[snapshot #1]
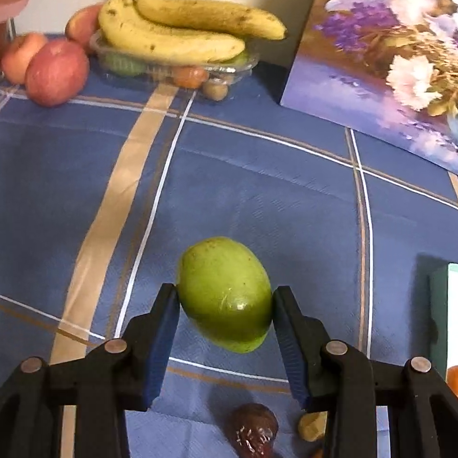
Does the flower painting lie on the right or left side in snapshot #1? right
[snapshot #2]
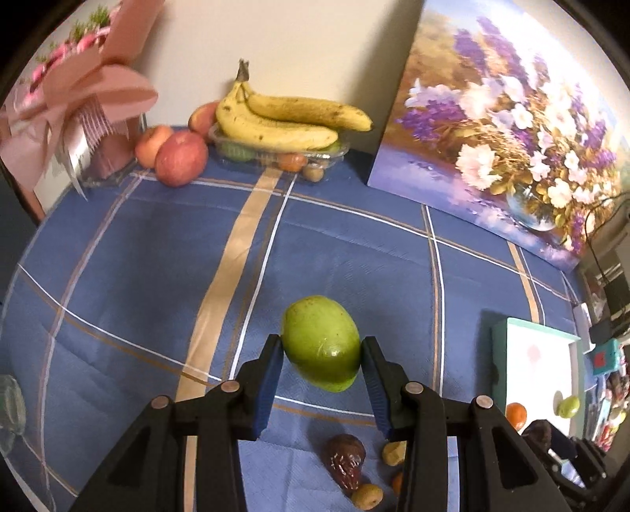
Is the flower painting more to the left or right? right
